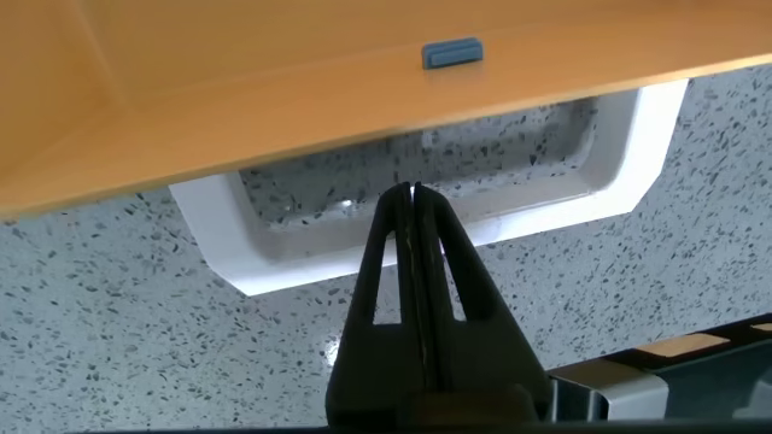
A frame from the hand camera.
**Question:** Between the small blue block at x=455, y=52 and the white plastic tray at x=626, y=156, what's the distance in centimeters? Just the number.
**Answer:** 6.4

